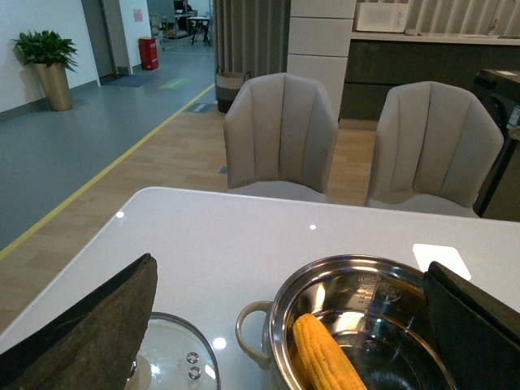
For alignment with the corn located at (325, 353), what lateral step should the arm take?
[A] left by 5.9 cm [B] right by 5.9 cm
[B]
Point the gripper at the corn located at (325, 353): going by the camera picture, up or down?
[A] up [B] down
[B]
For this image, determine the depth of the corn located at (325, 353).
[A] 18.4 cm [B] 33.1 cm
[B]
